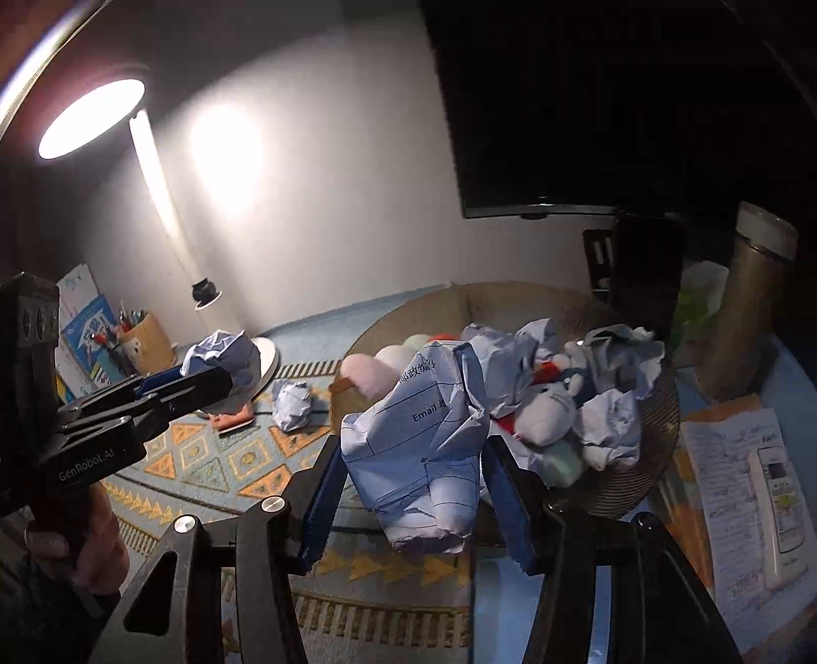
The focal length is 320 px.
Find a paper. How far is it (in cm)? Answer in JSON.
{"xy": [409, 452], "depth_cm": 10.7}
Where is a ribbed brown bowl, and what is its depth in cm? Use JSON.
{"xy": [503, 305], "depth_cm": 33.2}
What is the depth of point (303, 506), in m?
0.077
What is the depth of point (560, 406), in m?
0.192
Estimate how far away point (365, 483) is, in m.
0.106
